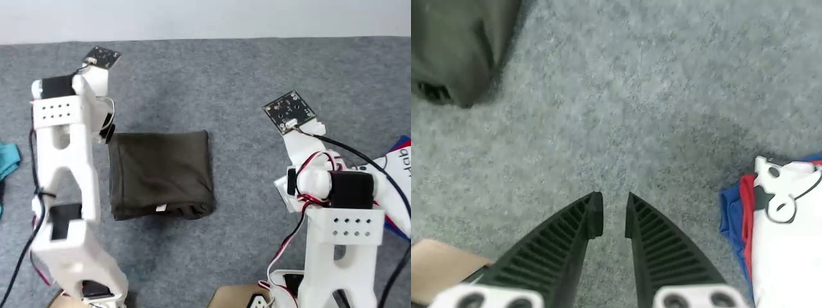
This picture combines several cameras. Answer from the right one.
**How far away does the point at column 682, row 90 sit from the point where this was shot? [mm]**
Roughly 272 millimeters from the viewpoint.

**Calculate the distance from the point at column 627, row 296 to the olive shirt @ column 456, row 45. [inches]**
Looks like 9.9 inches.

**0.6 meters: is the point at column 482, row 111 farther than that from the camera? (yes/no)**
no

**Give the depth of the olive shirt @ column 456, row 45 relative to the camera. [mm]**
Close to 211 millimeters.

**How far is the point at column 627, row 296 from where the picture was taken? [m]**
Roughly 0.269 meters.

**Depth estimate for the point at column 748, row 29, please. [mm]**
The point at column 748, row 29 sits about 279 millimeters away.

